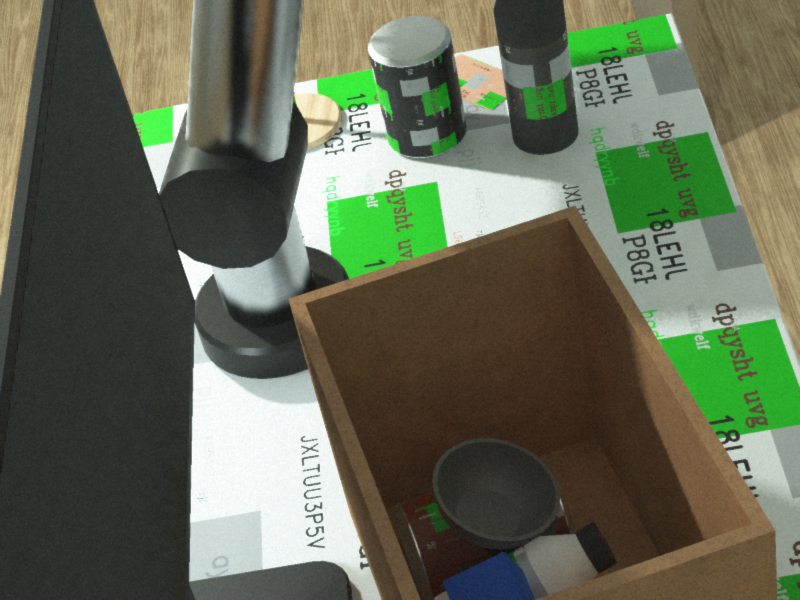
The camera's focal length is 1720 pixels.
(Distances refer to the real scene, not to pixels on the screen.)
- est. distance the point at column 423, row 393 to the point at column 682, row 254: 0.3 m.
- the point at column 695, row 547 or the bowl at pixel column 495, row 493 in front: The point at column 695, row 547.
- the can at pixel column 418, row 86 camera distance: 1.5 m.
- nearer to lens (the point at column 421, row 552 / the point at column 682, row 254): The point at column 421, row 552.
